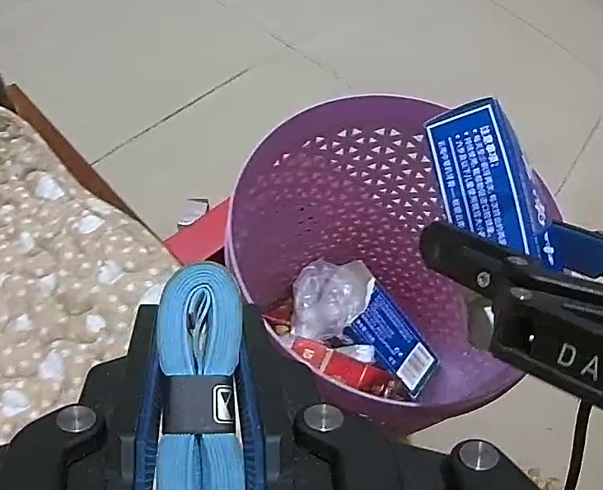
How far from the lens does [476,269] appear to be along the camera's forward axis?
169 millimetres

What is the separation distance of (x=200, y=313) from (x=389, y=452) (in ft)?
0.166

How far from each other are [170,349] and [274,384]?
2.3cm

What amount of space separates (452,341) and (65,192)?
337 mm

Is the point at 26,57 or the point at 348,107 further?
the point at 26,57

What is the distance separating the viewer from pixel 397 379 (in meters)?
0.423

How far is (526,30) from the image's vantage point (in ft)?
3.815

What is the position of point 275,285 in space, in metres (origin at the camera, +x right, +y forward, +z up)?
(-0.022, 0.436, -0.034)

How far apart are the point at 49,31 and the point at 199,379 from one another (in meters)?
1.141

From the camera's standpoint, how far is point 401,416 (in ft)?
0.750

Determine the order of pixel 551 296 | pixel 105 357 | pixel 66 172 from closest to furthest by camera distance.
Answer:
pixel 551 296 < pixel 105 357 < pixel 66 172

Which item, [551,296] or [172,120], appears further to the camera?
[172,120]

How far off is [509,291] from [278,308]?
315 mm

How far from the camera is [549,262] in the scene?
0.193 metres

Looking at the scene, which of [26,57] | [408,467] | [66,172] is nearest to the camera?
[408,467]

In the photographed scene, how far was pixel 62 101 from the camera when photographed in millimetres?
863

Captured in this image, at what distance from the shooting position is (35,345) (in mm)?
210

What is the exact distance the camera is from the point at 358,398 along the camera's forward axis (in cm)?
22.2

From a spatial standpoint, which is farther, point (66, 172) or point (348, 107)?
point (348, 107)

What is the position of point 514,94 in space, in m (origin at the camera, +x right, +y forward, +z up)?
(0.480, 1.012, 0.309)

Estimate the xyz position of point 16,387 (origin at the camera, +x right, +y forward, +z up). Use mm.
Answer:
(-126, 199, -69)

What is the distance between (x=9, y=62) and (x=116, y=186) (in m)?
0.457

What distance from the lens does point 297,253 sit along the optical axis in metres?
0.442
